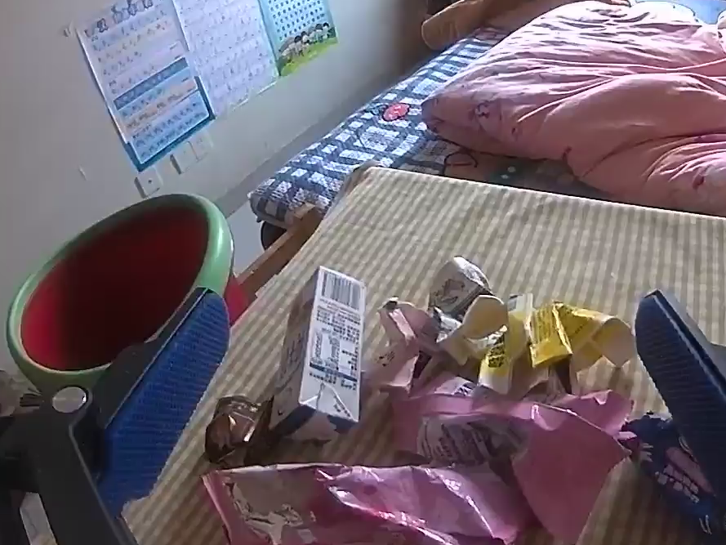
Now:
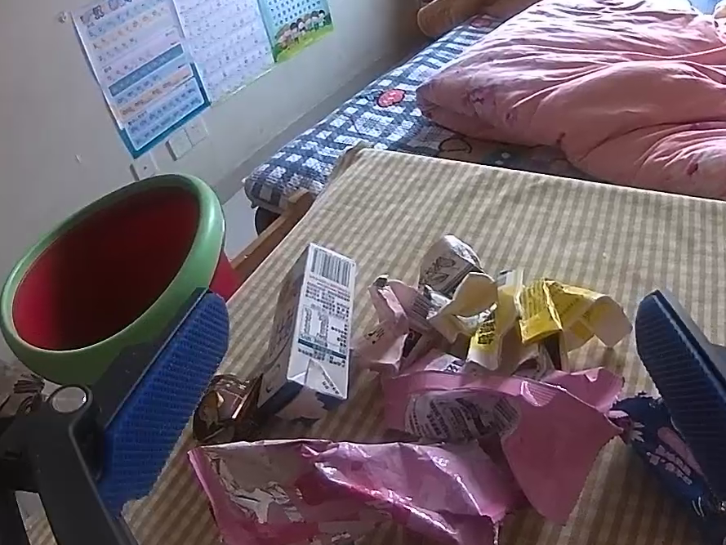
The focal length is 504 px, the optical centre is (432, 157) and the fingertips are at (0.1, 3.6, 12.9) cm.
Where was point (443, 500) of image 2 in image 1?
[456, 522]
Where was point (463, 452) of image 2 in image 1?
[474, 474]
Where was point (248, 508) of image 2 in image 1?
[262, 530]
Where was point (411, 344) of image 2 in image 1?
[421, 366]
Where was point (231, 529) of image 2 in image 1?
out of view
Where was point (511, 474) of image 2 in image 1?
[522, 495]
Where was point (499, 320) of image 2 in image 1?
[509, 344]
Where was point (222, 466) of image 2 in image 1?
[236, 489]
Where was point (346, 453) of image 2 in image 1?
[359, 477]
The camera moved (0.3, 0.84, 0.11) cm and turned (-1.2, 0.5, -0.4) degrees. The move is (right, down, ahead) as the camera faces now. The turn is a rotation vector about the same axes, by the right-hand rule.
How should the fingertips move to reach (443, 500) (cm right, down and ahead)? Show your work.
Match in image 1: (456, 522)
Lens distortion: too large to triangulate
Estimated depth ≈ 17.7 cm
Right of the camera ≈ 0.5 cm
Down from the camera ≈ 14.5 cm
From the fingertips = (right, down, depth) - fingertips = (0.5, 14.5, 17.7) - (0.1, 3.6, 12.9) = (0.4, 10.9, 4.8) cm
Between the fingers? no
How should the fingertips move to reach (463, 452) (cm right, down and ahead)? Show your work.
Match in image 1: (474, 474)
Lens distortion: too large to triangulate
Estimated depth ≈ 20.7 cm
Right of the camera ≈ 1.4 cm
Down from the camera ≈ 13.8 cm
From the fingertips = (right, down, depth) - fingertips = (1.4, 13.8, 20.7) - (0.1, 3.6, 12.9) = (1.3, 10.2, 7.8) cm
Between the fingers? no
